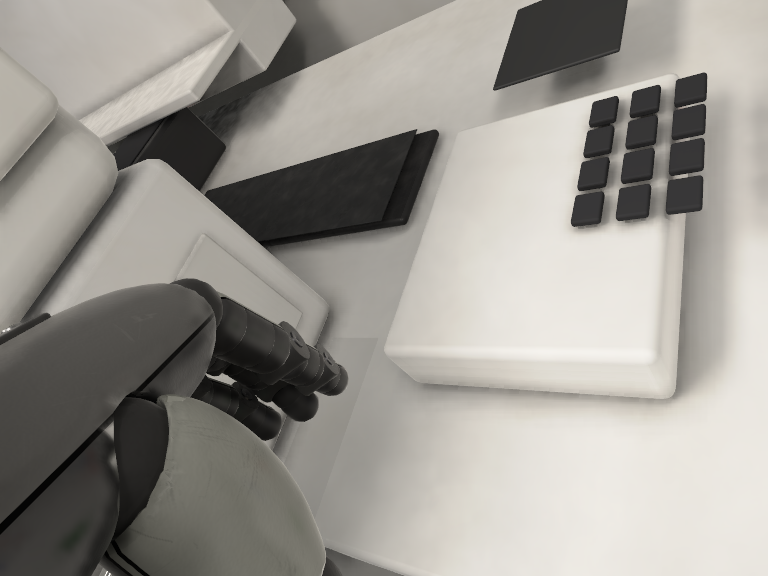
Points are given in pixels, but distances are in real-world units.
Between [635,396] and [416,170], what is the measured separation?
550mm

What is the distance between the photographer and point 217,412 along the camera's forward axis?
0.079 m

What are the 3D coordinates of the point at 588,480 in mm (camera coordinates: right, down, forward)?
(194, 183, 505)

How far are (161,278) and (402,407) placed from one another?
1.098 feet

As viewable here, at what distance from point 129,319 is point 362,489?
60.6 centimetres

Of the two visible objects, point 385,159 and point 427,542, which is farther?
point 385,159

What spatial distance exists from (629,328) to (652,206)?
0.140 m

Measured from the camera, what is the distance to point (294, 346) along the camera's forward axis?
14.6 cm

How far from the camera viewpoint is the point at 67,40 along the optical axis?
5.374ft

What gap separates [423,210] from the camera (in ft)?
2.899

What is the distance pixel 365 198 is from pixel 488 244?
380mm

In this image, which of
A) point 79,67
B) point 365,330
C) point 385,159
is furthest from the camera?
point 79,67

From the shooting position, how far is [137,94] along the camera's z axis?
1636 millimetres

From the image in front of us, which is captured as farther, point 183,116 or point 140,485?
point 183,116

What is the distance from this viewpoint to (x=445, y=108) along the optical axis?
40.37 inches

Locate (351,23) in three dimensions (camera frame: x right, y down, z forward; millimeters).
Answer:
(-104, -844, 1697)

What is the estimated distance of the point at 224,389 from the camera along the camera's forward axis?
16.6cm

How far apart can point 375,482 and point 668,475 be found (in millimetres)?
317

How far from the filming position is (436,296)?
0.626m

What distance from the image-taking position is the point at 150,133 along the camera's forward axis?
4.713ft

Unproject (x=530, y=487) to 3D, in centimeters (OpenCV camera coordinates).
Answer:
(14.7, 20.0, 53.2)

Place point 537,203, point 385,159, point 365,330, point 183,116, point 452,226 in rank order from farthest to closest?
1. point 183,116
2. point 385,159
3. point 365,330
4. point 452,226
5. point 537,203
